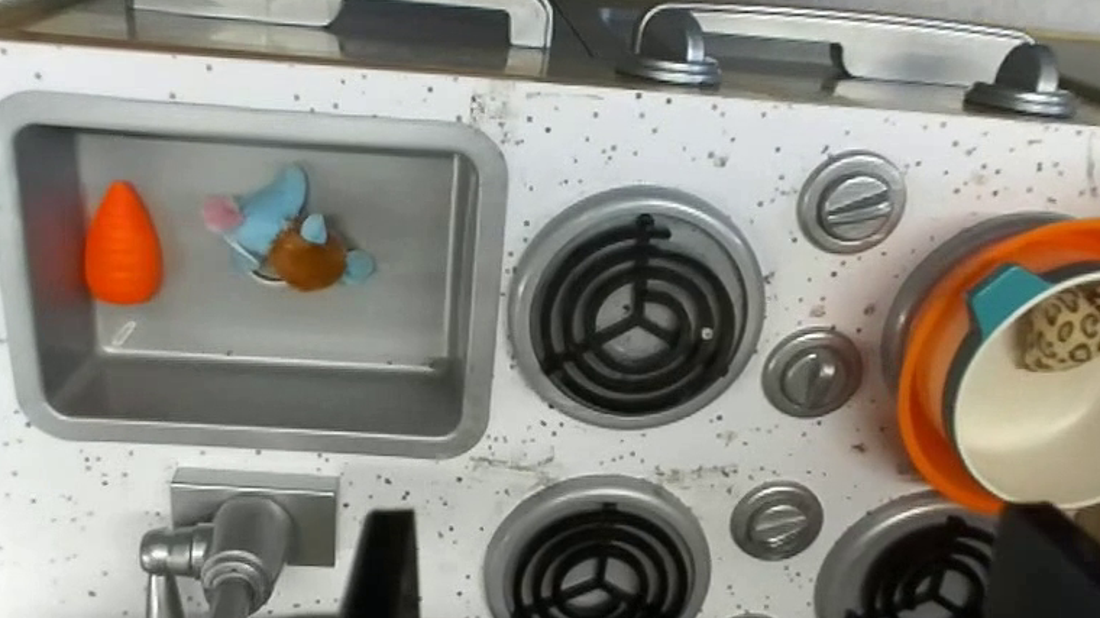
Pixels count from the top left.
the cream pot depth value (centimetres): 55.7
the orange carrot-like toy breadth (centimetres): 4.3
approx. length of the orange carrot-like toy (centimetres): 7.4
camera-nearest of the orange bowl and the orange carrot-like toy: orange bowl
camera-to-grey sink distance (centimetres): 61.0
